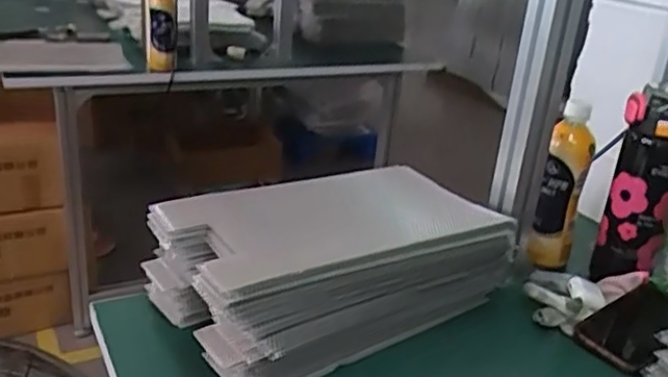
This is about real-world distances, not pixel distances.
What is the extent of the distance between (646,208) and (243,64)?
1.244 metres

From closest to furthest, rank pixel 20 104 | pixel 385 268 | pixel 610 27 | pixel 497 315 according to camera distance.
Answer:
1. pixel 385 268
2. pixel 497 315
3. pixel 610 27
4. pixel 20 104

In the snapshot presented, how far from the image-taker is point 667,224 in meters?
0.825

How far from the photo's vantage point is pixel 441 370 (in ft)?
2.195

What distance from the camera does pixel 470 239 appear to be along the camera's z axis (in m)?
0.716

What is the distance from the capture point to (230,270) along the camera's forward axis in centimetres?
62.7

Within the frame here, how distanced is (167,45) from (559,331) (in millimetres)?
1326

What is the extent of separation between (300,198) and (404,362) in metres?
0.248

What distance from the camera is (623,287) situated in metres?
0.822

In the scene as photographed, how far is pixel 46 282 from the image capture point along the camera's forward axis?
1.697 metres

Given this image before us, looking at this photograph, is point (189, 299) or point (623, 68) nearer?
point (189, 299)

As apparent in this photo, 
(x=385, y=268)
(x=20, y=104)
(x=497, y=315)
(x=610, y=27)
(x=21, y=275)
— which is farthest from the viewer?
(x=21, y=275)

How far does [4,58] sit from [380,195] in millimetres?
924

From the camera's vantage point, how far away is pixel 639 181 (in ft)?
2.619

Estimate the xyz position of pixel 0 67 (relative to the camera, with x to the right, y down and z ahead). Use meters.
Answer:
(-0.686, -0.249, 1.380)

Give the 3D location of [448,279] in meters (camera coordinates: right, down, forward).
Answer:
(0.122, 0.097, 0.713)

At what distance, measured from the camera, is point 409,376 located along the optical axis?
65.7 centimetres

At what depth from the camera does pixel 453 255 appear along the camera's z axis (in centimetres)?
70.5

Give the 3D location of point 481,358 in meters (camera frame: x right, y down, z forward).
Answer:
(0.152, 0.176, 0.692)

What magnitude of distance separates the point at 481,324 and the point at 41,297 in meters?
1.333

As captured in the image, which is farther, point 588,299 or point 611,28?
point 611,28

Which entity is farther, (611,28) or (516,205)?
(611,28)

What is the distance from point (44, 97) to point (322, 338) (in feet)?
3.526
